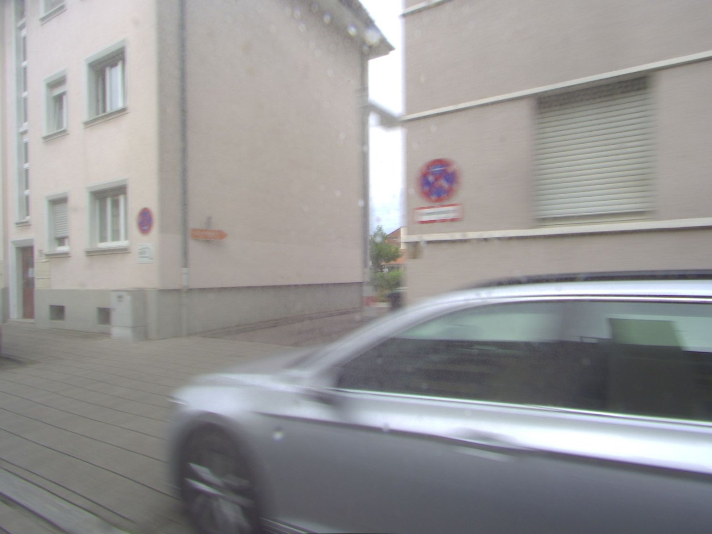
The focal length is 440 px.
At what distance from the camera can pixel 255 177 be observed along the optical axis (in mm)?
11911

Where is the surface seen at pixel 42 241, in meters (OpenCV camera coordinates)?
(-8.82, -0.68, 12.04)

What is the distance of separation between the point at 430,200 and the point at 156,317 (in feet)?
21.6

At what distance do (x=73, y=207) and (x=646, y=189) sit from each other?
12.3 m

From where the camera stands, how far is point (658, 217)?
15.7 ft

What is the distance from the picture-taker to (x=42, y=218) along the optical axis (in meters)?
12.0

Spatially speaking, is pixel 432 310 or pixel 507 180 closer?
pixel 432 310

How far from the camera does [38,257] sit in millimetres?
12111

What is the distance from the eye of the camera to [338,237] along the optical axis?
15514 mm

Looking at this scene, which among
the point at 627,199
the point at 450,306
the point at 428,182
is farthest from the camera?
the point at 428,182

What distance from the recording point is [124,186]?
10229 millimetres

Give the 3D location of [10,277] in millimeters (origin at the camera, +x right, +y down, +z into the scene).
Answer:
(-10802, 305, 13335)

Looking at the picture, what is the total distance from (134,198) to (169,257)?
5.31 feet

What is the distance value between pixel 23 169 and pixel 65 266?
4.18m

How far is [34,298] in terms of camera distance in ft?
40.2

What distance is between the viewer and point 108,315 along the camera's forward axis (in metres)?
10.6

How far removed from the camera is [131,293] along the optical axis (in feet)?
30.3

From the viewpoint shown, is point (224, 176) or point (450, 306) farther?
point (224, 176)

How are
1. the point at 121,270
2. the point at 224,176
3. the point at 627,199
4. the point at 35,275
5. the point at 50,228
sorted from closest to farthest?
the point at 627,199 → the point at 121,270 → the point at 224,176 → the point at 50,228 → the point at 35,275

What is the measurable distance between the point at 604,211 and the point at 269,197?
29.9 feet

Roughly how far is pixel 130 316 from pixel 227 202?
3479 millimetres

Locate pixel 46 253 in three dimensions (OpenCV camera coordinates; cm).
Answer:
(-855, -35, 1183)

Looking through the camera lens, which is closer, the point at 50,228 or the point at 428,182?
the point at 428,182
